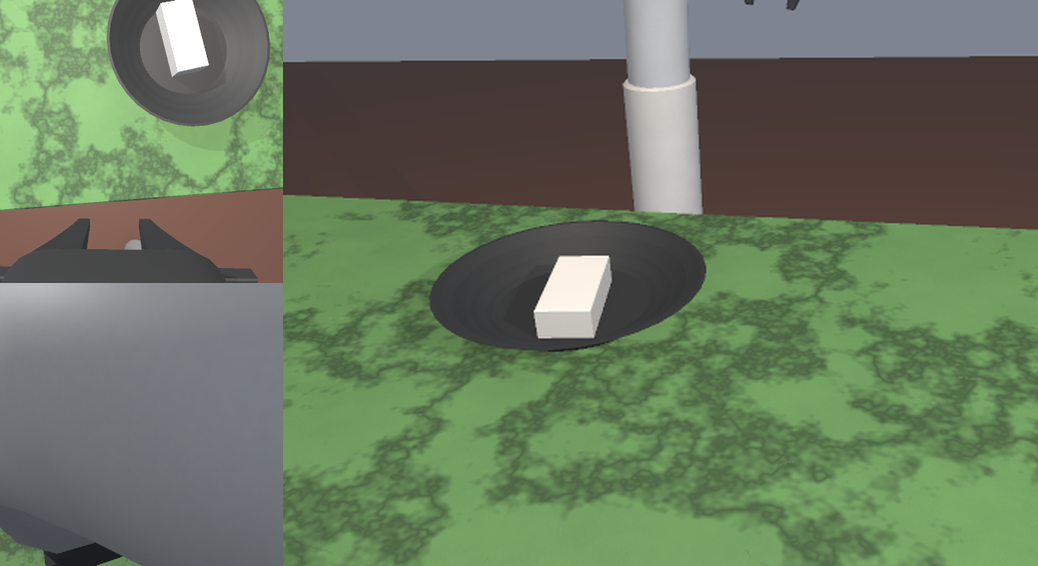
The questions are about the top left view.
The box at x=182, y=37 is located 23 centimetres from the end effector's fingertips.
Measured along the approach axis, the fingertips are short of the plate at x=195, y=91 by 20 centimetres.
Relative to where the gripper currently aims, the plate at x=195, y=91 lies 9 centimetres right and 6 centimetres up.
